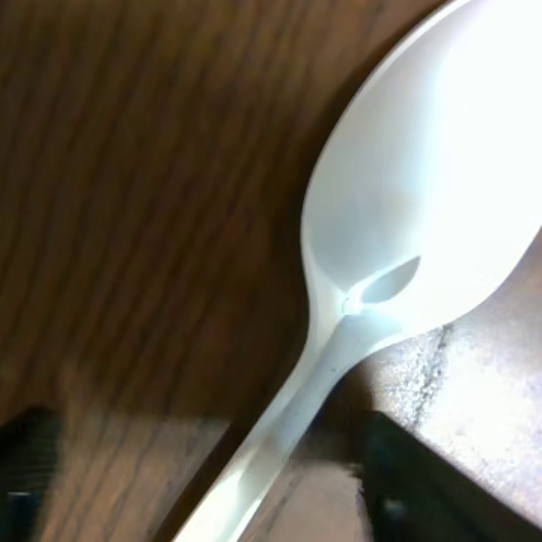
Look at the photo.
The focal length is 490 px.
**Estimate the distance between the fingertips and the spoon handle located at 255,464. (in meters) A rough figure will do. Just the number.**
0.01

